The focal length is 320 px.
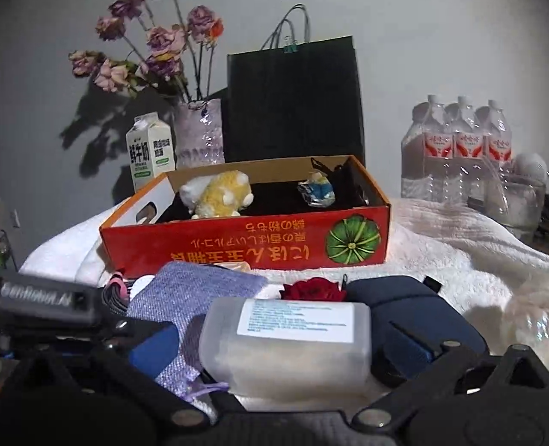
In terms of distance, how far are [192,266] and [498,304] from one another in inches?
10.00

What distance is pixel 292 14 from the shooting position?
0.567m

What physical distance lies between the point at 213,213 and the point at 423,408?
1.213ft

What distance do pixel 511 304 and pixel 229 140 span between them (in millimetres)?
545

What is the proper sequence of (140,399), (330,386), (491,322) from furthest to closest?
(491,322) > (330,386) > (140,399)

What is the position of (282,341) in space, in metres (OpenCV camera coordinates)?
(0.004, 0.056, 0.144)

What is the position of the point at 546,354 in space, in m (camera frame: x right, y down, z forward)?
(0.172, 0.079, 0.133)

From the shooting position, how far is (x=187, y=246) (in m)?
0.328

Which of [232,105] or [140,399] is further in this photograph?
[232,105]

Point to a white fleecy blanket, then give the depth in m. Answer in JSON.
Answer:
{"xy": [474, 248], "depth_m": 0.274}

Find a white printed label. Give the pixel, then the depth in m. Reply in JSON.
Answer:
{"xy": [296, 321], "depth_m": 0.150}

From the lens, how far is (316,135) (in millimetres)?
537

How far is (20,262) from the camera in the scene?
1.292 m

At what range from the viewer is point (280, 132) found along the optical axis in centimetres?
56.1

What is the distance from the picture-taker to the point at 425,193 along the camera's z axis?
23.52 inches

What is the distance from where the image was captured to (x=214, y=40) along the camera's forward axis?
44.6 cm

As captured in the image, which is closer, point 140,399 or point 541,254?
point 140,399

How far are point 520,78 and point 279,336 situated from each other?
666 mm

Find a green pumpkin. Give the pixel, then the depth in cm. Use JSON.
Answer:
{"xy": [353, 240], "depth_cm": 31.5}

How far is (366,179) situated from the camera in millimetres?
396
